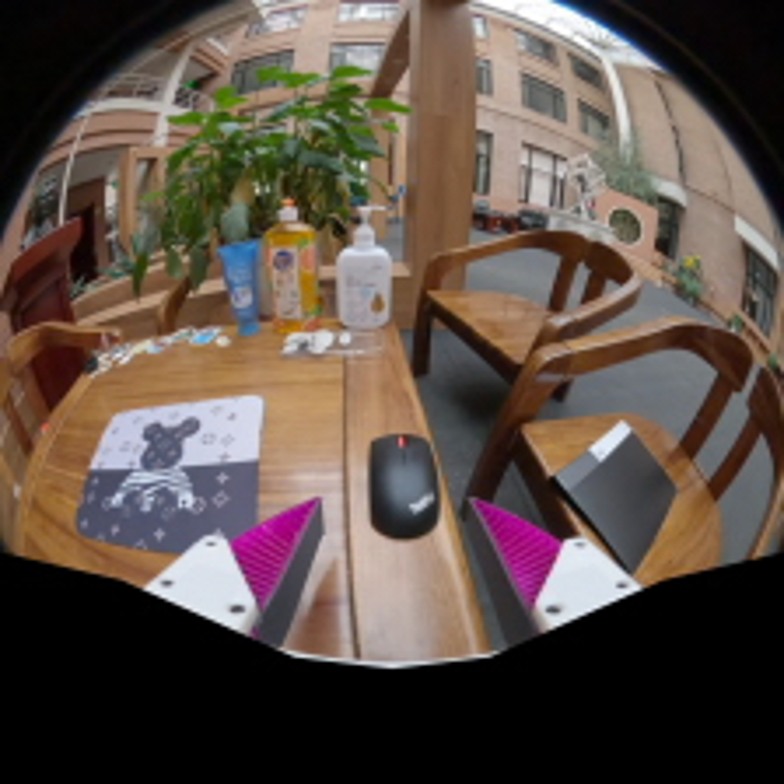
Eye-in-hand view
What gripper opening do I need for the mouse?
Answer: 2.1 inches.
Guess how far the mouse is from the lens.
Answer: 9.2 inches.
